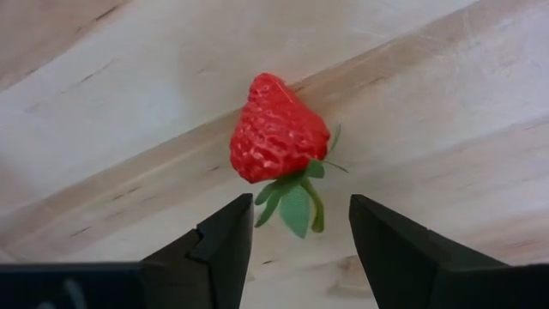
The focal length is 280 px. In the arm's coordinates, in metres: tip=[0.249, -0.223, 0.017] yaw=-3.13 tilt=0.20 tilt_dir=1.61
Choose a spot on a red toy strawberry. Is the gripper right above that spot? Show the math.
Red toy strawberry: at (280, 136)
Spot straight below the gripper: (300, 187)
Error right in the image ≈ -0.009 m
Error up in the image ≈ 0.033 m
Image right, in the arm's axes = (cos(yaw), sin(yaw)) = (cos(-3.13), sin(-3.13)) = (-1.000, -0.012)
Image up, in the arm's axes = (-sin(yaw), cos(yaw)) = (0.012, -1.000)
Move = error right × image right + error up × image up = -0.009 × (-1.000, -0.012) + 0.033 × (0.012, -1.000) = (0.009, -0.033) m
Goal = tip + move = (0.249, -0.223) + (0.009, -0.033) = (0.258, -0.256) m
Length of the move = √(0.009² + (-0.033)²) = 0.034 m
Lined up (within 0.02 m)? 0.034 ≥ 0.02, so no
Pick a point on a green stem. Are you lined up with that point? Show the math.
Green stem: at (317, 227)
Spot straight below the gripper: (300, 187)
Error right in the image ≈ 0.009 m
Error up in the image ≈ -0.020 m
Image right, in the arm's axes = (cos(yaw), sin(yaw)) = (cos(-3.13), sin(-3.13)) = (-1.000, -0.012)
Image up, in the arm's axes = (-sin(yaw), cos(yaw)) = (0.012, -1.000)
Move = error right × image right + error up × image up = 0.009 × (-1.000, -0.012) + (-0.020) × (0.012, -1.000) = (-0.009, 0.020) m
Goal = tip + move = (0.249, -0.223) + (-0.009, 0.020) = (0.240, -0.203) m
Length of the move = √((-0.009)² + 0.020²) = 0.022 m
Lined up (within 0.02 m)? 0.022 ≥ 0.02, so no
